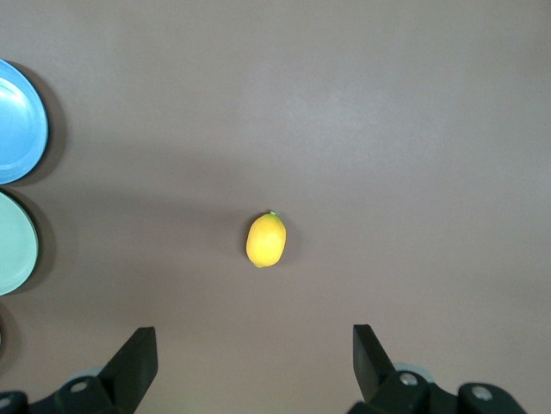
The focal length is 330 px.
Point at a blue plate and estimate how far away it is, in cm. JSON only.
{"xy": [23, 121], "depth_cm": 51.7}
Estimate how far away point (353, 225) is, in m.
0.571
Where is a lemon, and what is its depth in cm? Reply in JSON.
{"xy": [267, 237], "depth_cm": 51.8}
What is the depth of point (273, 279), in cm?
59.0
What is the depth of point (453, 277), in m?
0.593
